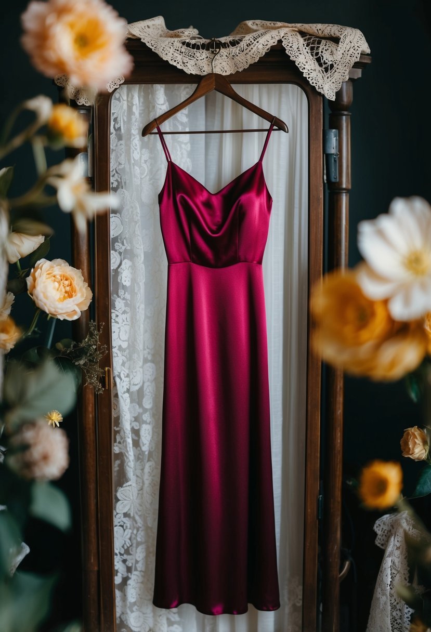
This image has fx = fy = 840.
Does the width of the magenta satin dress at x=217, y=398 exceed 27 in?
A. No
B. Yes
A. No
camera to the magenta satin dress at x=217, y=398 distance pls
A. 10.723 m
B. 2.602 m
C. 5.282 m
B. 2.602 m
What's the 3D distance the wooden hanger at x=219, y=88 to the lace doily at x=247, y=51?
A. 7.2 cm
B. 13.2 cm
B. 13.2 cm
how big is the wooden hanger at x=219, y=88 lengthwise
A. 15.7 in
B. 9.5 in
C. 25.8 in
A. 15.7 in
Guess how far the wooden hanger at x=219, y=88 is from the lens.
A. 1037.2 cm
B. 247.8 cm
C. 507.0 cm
B. 247.8 cm
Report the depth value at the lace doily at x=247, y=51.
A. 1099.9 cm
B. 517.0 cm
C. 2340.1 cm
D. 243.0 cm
D. 243.0 cm
